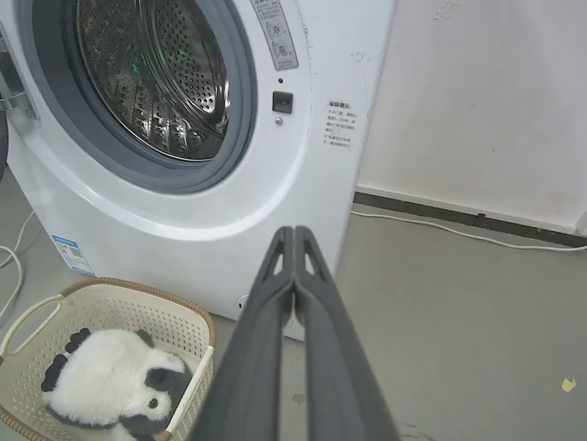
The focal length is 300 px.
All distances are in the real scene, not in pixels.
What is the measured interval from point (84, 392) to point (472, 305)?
31.09 inches

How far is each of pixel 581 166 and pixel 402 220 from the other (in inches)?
17.99

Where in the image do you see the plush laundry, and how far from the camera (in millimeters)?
(110, 373), 443 millimeters

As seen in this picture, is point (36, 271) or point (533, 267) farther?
point (533, 267)

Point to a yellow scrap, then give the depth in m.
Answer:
(568, 383), 0.578 m

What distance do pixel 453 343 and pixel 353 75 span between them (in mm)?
607

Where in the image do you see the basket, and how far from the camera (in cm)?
(140, 318), 57.0 cm

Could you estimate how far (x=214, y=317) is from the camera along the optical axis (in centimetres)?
65.1

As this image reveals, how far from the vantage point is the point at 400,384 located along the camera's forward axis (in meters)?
0.572

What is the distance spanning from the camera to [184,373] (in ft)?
1.613

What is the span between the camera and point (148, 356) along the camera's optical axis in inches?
19.17

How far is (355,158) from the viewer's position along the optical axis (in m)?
0.328

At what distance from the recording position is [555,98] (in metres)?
0.678

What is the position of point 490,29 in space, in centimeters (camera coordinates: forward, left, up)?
(64.0, -43.1, 41.9)

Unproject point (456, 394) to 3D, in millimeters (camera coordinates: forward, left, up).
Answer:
(560, -307, -328)

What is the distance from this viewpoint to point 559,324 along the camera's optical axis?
0.677m

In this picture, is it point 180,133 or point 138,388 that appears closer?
point 138,388

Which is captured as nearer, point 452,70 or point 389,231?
point 452,70

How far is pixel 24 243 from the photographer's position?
0.792m

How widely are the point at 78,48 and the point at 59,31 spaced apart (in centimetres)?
3.5
